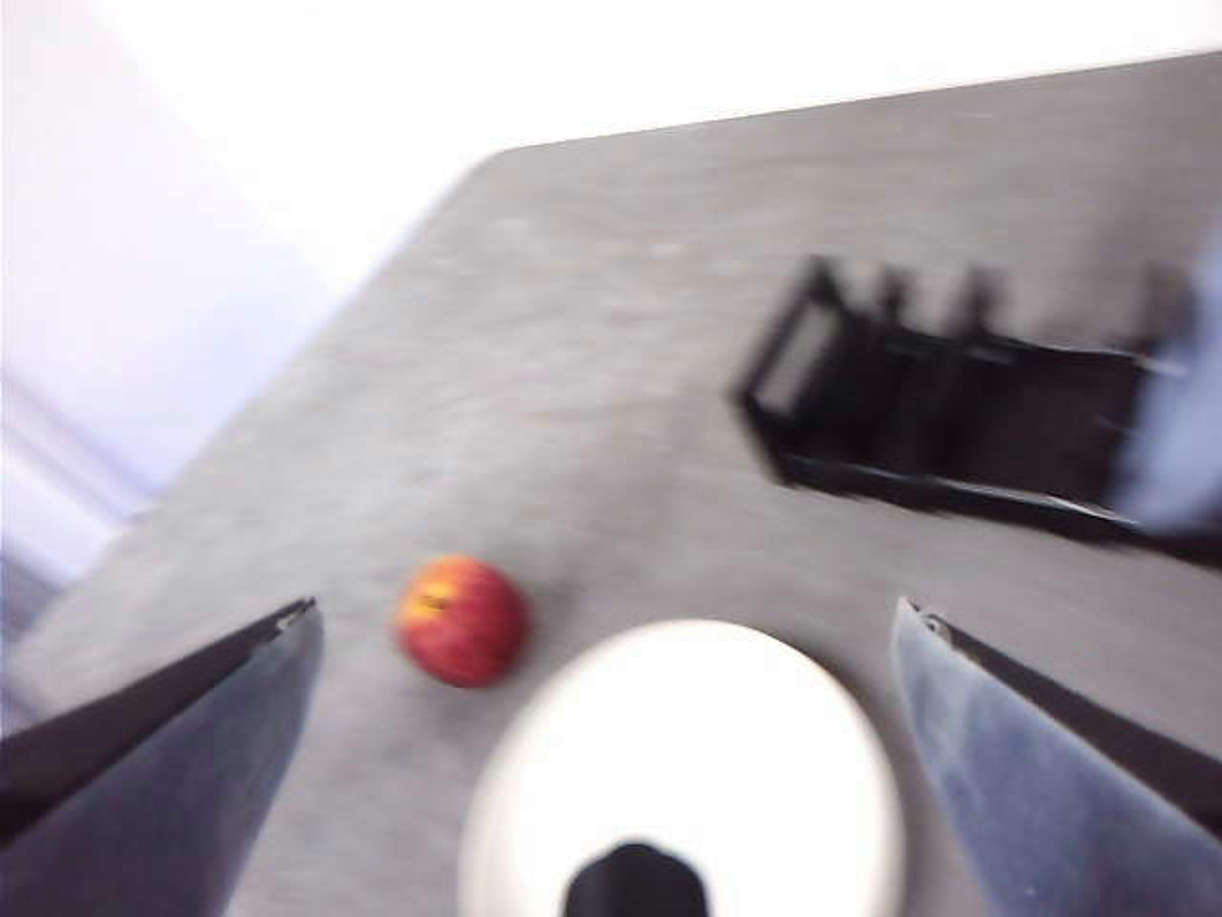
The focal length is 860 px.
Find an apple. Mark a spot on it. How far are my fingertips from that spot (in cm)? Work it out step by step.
Where the fingertips would meet: pixel (625, 621), depth ≈ 13.4 cm
Apple: pixel (461, 619), depth ≈ 47.7 cm
Ahead = object depth − fingertip depth = 47.7 − 13.4 = 34.3 cm
Right of the fingertips ≈ -9.1 cm
Down from the fingertips ≈ 6.6 cm
Distance = √(ahead² + right² + down²) = √(34.3² + (-9.1)² + 6.6²) = 36.1 cm
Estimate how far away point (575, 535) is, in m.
0.57
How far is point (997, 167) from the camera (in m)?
0.62
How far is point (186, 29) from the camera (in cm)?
99.0
